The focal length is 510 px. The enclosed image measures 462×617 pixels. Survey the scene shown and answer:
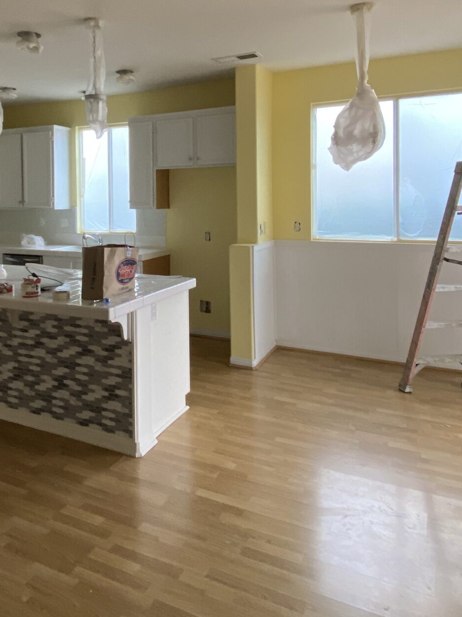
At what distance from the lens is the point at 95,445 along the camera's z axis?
3.22 metres

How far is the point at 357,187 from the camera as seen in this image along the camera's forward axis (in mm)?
4618

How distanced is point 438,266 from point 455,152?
113 cm

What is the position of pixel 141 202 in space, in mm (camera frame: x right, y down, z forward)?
(-961, -1148, 5262)

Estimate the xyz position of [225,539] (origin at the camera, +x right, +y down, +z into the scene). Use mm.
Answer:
(-51, 949, 2461)

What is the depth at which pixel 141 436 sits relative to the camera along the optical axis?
3144 millimetres

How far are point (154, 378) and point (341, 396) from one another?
1499 mm

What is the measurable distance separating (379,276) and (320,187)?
0.93 meters

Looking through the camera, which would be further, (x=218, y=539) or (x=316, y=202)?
(x=316, y=202)

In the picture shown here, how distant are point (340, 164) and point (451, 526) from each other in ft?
6.85

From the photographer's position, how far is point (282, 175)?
4.79 metres

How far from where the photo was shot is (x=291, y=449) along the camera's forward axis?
10.7ft

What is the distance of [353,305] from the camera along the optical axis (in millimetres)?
4823

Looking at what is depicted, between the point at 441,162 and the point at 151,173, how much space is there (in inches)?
104

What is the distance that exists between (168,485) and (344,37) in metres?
3.12

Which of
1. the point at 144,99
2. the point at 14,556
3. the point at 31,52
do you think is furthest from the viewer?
the point at 144,99

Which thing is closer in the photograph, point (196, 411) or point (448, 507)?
point (448, 507)

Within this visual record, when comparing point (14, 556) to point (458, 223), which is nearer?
point (14, 556)

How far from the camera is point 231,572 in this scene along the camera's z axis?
228cm

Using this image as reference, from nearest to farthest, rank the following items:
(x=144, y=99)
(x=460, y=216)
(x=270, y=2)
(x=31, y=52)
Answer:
(x=270, y=2) → (x=31, y=52) → (x=460, y=216) → (x=144, y=99)

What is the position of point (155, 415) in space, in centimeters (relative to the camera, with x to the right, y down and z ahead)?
(-49, 62, 332)

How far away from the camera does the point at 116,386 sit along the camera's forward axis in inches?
122

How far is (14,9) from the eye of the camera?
2530 mm
